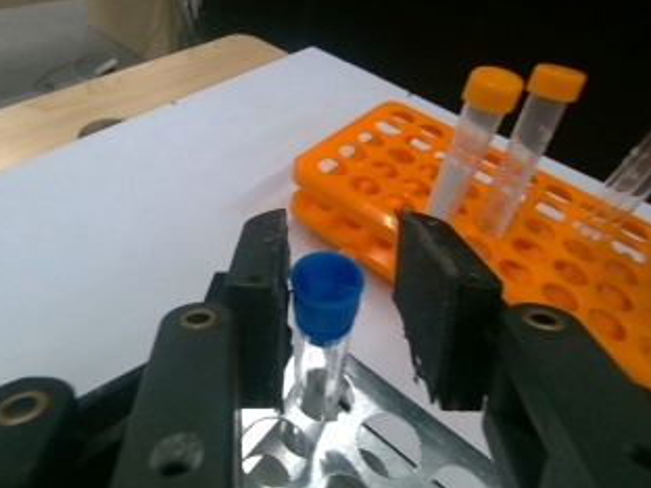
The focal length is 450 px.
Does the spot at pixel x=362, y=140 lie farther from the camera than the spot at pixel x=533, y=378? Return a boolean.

true

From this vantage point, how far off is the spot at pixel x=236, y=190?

30.6 cm

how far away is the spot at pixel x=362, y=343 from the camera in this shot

24.2 cm

